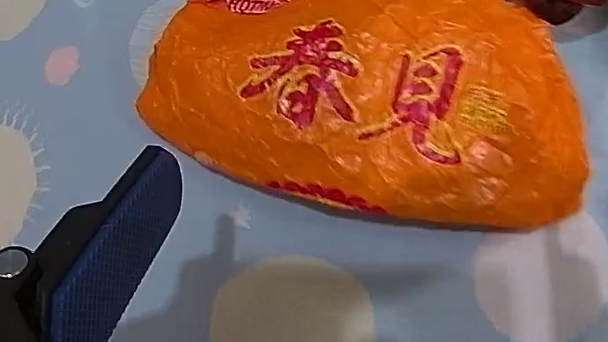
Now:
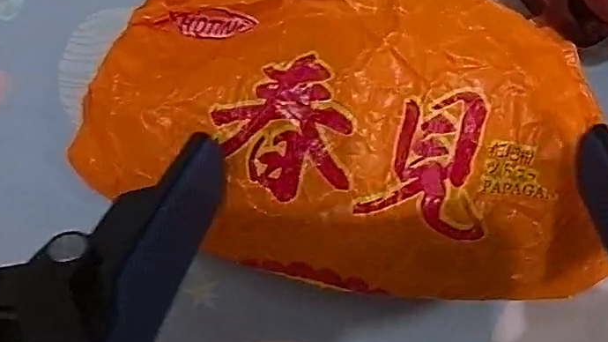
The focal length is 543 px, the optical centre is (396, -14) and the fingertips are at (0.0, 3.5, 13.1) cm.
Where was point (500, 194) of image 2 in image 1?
[475, 128]
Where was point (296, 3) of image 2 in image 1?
out of view
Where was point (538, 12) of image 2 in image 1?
out of view
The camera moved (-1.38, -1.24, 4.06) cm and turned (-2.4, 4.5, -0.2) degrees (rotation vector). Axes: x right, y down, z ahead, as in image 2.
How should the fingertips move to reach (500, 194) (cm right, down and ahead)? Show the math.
Same point in image 1: (475, 128)
Lens distortion: too large to triangulate
Estimated depth ≈ 11.7 cm
Right of the camera ≈ 2.4 cm
Down from the camera ≈ 4.8 cm
Offset = (right, down, depth) - fingertips = (2.4, 4.8, 11.7) - (0.0, 3.5, 13.1) = (2.4, 1.3, -1.4) cm
Would closing now pinch that exact spot? maybe
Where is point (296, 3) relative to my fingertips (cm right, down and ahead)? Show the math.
Same point in image 1: out of view, so can't triangulate
Estimated depth ≈ 13.7 cm
Right of the camera = (x - centre x) · depth / focal length = (296 - 396) · 13.7 / 543 = -2.5 cm
Down from the camera = (y - centre y) · depth / focal length = (3 - (-14)) · 13.7 / 543 = 0.4 cm
Offset = (right, down, depth) - fingertips = (-2.5, 0.4, 13.7) - (0.0, 3.5, 13.1) = (-2.5, -3.1, 0.6) cm
Would closing now pinch that exact spot? no
